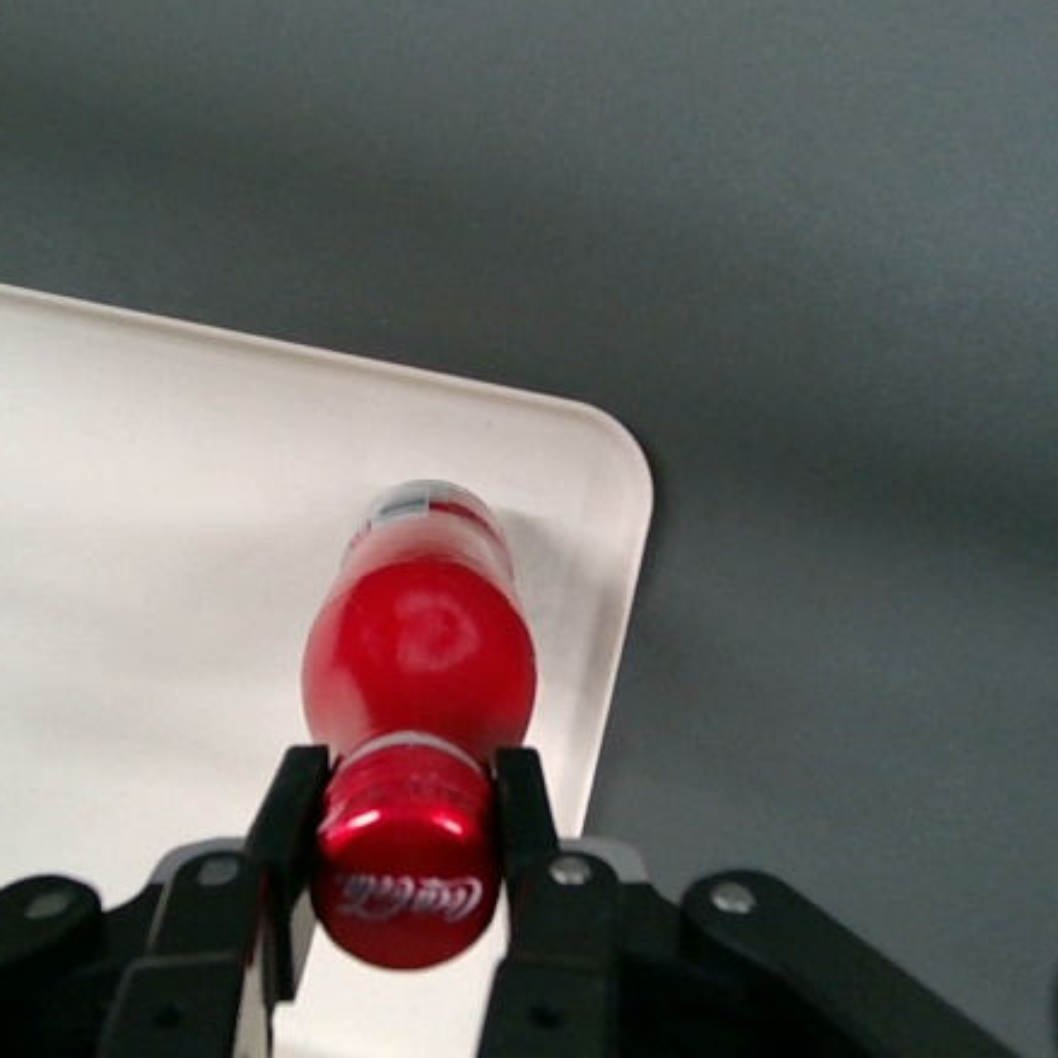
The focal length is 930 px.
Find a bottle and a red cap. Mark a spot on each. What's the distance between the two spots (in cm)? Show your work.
Bottle: pixel (418, 654), depth ≈ 17.0 cm
Red cap: pixel (408, 878), depth ≈ 12.1 cm
Difference in the image plane ≈ 2.0 cm
Depth difference = 17.0 - 12.1 = 4.9 cm
Distance = sqrt(difference in the image plane^2 + depth difference^2) = sqrt(2.0^2 + 4.9^2) = 5.3 cm
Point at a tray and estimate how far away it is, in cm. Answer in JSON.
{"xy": [10, 538], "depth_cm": 35.9}
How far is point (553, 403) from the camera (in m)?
0.347
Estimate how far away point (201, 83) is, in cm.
35.8
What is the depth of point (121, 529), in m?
0.357
